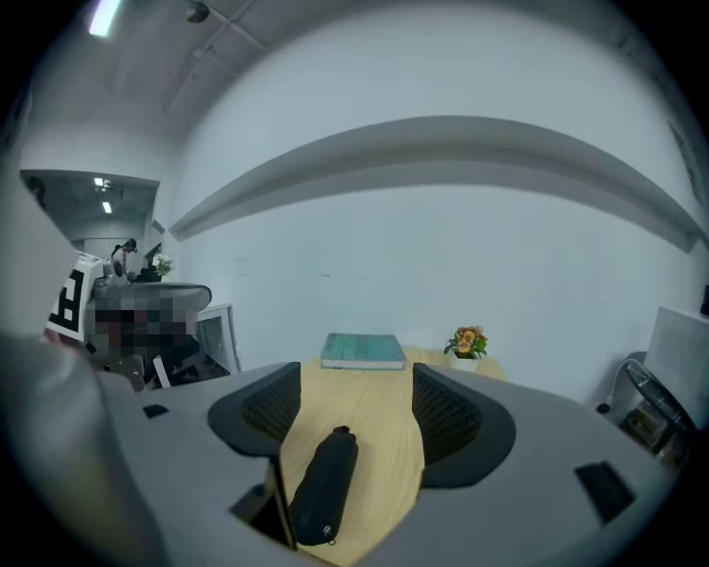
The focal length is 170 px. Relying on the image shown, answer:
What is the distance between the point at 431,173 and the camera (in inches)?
20.73

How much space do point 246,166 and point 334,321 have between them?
2.969 feet

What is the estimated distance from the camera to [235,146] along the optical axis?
74.2 centimetres

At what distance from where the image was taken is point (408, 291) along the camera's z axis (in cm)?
58.6

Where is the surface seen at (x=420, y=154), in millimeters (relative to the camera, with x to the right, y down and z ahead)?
(252, -478, 527)

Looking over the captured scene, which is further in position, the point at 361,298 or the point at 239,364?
the point at 239,364

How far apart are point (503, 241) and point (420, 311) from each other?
38.9 cm

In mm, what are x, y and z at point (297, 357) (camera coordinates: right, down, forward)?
(-298, 407, 810)

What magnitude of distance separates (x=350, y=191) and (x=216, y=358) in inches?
66.84

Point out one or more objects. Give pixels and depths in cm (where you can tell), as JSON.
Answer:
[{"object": "tabletop", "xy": [372, 414], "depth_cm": 29.4}, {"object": "pouch", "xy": [324, 484]}]

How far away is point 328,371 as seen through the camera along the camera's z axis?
1.439 feet

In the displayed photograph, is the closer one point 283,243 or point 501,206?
point 501,206

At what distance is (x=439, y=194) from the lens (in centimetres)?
52.5

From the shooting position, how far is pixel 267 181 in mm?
765

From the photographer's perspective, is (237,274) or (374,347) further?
(237,274)

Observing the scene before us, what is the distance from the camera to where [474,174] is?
0.471 meters

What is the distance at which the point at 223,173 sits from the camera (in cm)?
78.8

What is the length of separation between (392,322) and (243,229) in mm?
1007
